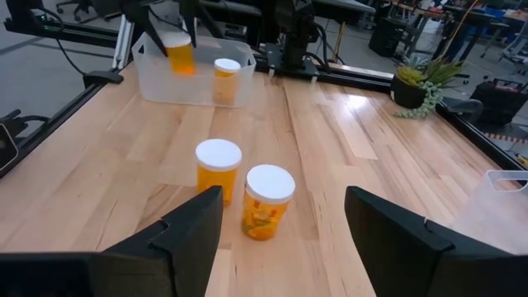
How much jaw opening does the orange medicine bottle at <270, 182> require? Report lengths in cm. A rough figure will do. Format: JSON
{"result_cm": 4}

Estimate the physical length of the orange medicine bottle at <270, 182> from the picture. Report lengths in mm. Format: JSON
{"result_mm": 76}

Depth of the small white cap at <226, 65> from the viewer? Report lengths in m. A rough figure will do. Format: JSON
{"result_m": 0.45}

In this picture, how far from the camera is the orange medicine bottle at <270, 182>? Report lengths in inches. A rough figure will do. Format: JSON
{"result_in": 10}

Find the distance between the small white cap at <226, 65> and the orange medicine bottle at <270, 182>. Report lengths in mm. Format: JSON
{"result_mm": 273}

